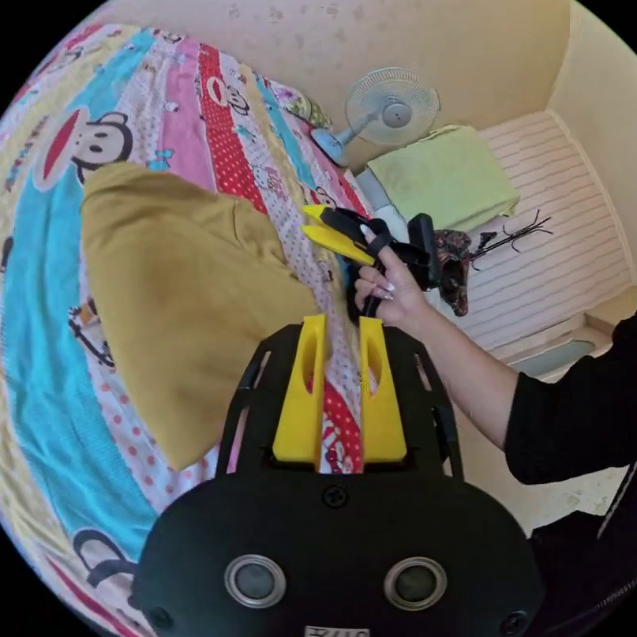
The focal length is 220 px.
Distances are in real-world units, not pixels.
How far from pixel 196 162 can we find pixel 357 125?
40.94 inches

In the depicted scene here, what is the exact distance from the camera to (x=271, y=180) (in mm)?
497

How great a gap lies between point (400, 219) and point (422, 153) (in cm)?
64.4

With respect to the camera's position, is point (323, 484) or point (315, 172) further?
point (315, 172)

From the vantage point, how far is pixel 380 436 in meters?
0.064

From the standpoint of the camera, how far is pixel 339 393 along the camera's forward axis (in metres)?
0.393

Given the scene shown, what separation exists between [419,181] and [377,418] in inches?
78.29

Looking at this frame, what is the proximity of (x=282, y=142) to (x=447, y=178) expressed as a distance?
57.38 inches

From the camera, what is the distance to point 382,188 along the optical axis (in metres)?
1.634

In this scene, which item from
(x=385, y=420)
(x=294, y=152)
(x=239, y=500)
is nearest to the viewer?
(x=239, y=500)

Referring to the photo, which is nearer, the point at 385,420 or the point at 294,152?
the point at 385,420

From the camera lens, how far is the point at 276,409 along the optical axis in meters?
0.075

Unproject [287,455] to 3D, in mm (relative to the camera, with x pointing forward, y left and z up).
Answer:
(62, 11, -43)

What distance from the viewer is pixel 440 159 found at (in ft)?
4.495

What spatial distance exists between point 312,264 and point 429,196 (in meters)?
1.561

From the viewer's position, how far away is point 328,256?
57.5cm

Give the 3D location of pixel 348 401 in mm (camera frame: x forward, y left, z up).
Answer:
(394, -54, -155)

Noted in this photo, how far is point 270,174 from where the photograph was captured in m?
0.503

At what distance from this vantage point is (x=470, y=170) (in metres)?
1.273

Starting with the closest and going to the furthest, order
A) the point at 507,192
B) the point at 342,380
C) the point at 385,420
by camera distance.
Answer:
the point at 385,420 < the point at 342,380 < the point at 507,192

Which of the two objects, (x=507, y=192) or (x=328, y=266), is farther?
(x=507, y=192)

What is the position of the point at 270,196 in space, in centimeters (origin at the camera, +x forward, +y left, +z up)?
(47.1, 11.8, 28.1)

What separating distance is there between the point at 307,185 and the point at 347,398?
0.644m
